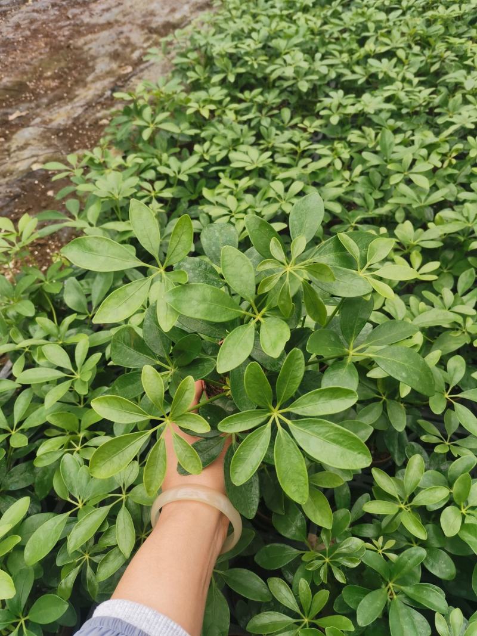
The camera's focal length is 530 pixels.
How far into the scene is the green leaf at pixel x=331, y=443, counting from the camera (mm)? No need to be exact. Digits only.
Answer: 357
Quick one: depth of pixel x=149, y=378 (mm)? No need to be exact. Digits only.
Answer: 390
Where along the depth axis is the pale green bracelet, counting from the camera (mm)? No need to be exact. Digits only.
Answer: 446
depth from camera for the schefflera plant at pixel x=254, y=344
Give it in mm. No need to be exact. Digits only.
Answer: 437
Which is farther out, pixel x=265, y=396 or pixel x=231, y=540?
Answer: pixel x=231, y=540
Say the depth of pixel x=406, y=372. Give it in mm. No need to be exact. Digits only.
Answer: 406
